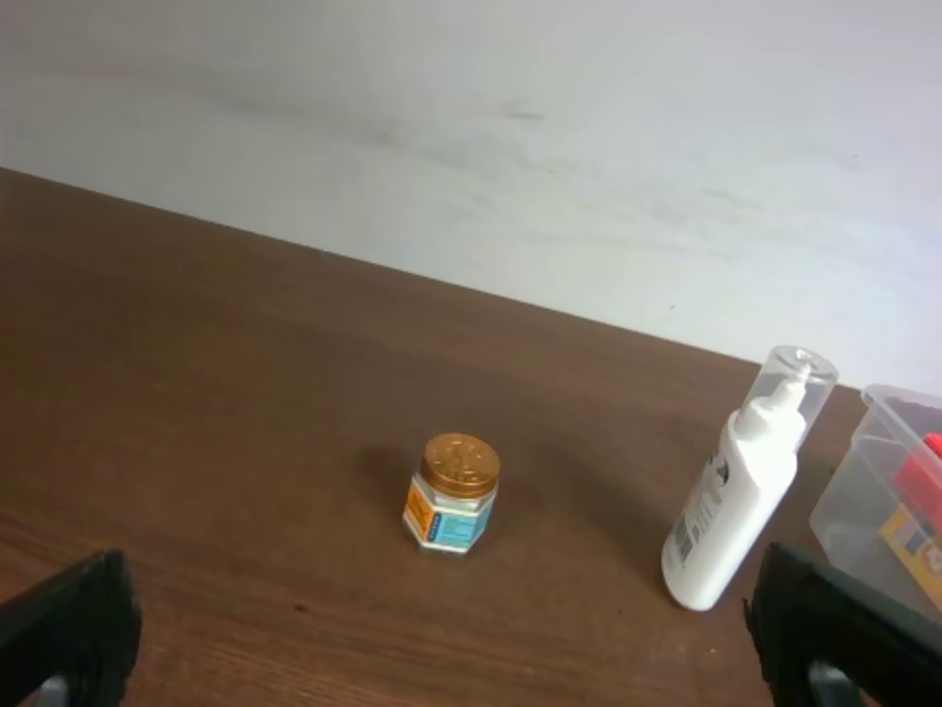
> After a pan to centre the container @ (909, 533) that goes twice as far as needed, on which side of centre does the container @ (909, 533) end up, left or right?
left
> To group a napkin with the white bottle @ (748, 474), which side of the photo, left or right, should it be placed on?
right
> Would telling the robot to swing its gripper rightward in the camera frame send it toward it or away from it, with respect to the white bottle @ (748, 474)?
toward it
